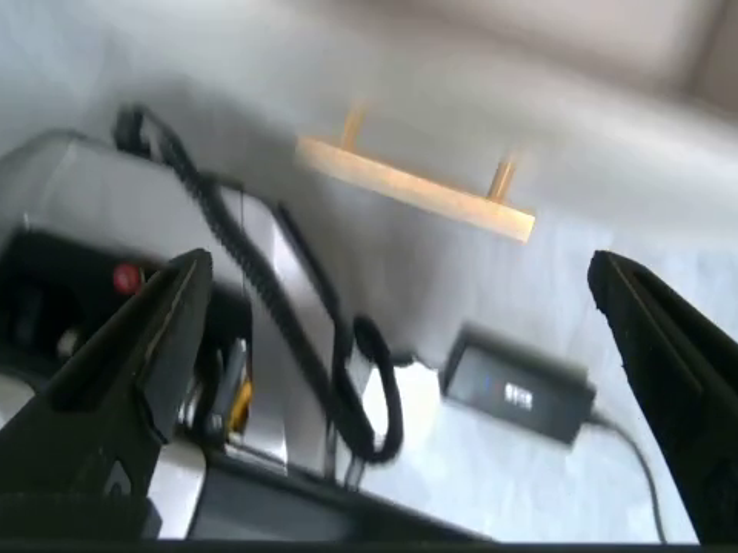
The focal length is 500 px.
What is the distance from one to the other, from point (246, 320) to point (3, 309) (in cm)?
27.9

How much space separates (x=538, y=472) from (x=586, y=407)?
153mm

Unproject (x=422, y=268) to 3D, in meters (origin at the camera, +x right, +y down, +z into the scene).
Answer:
(0.083, -0.013, 0.796)

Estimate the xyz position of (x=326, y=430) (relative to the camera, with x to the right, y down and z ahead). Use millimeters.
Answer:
(-45, 164, 534)

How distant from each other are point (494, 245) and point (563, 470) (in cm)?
39.7

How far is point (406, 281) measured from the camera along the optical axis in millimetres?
801

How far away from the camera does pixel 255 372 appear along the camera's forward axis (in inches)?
20.53

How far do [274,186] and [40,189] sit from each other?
329mm

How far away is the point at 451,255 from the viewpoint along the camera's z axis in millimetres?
789

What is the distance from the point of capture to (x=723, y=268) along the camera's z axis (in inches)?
30.26

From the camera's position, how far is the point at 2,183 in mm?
512

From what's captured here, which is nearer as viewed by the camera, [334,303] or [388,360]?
[334,303]

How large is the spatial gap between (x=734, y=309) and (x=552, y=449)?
1.168 feet

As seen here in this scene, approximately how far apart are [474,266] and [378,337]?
18.9 cm

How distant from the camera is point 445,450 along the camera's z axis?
0.84 metres

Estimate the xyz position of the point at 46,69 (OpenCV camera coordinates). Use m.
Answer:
(-0.498, -0.320, 0.768)

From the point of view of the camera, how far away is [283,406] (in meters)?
0.52

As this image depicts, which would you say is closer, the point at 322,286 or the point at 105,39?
the point at 322,286

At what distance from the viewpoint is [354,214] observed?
787 mm

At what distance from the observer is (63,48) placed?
0.76m

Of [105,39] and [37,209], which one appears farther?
[105,39]
